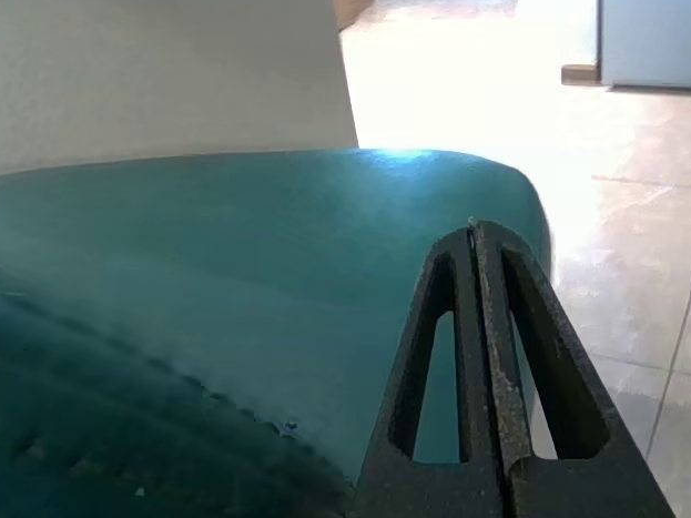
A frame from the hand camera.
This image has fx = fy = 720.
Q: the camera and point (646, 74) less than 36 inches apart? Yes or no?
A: No
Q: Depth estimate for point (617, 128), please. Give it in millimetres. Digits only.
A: 1755
